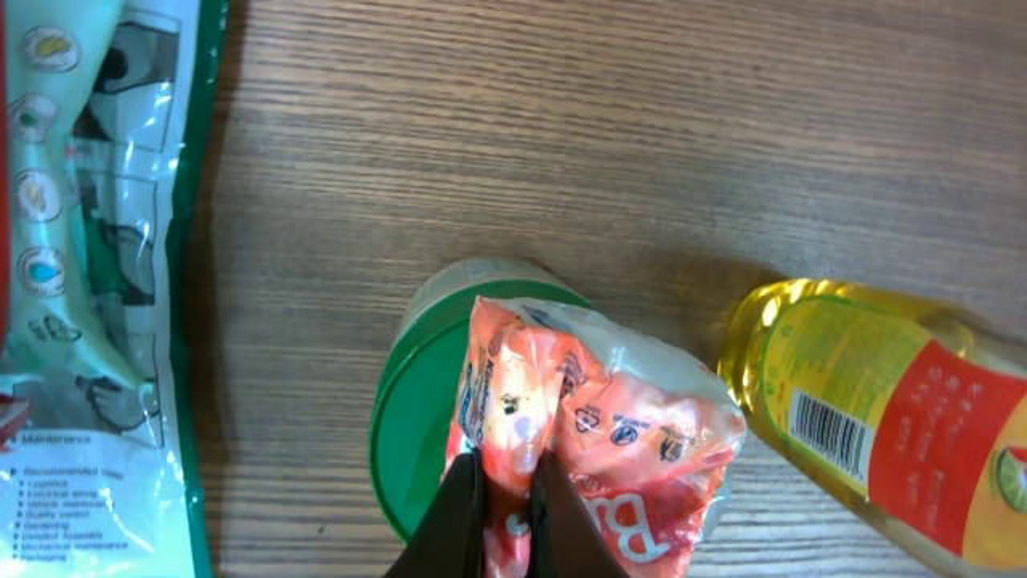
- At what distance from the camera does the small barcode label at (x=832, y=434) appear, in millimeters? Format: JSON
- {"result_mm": 146}
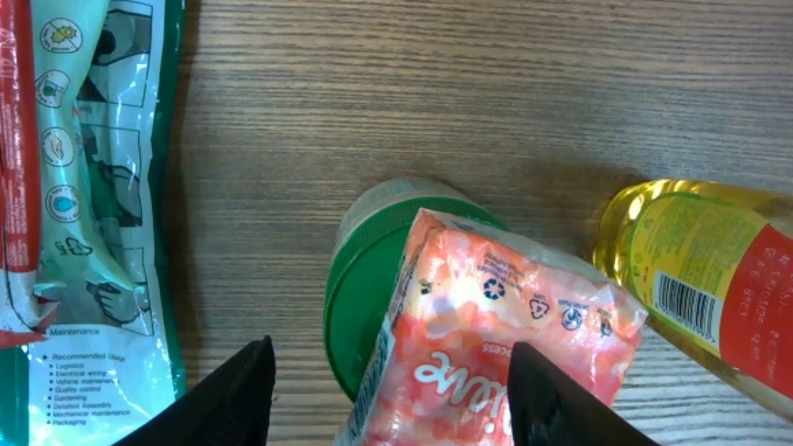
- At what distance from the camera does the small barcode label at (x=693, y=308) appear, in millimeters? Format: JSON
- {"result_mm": 148}
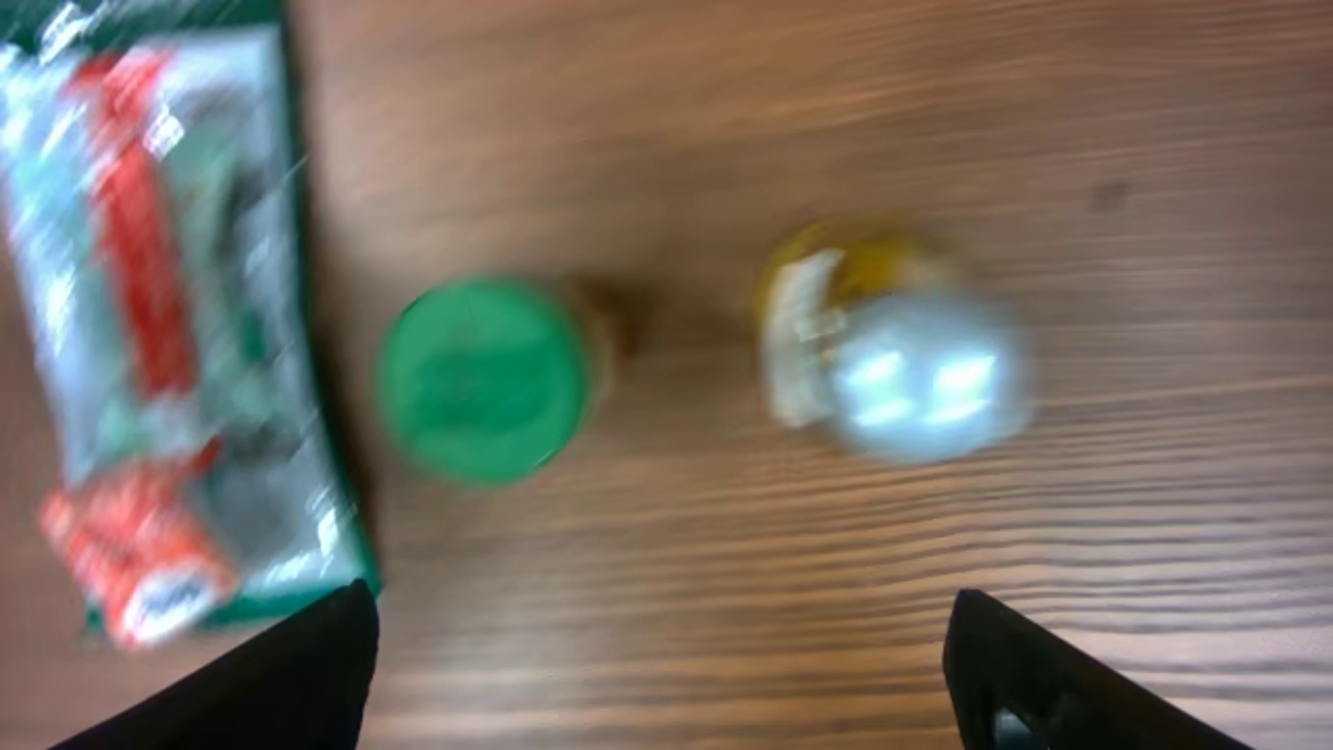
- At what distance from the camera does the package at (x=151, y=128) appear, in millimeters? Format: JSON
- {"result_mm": 252}
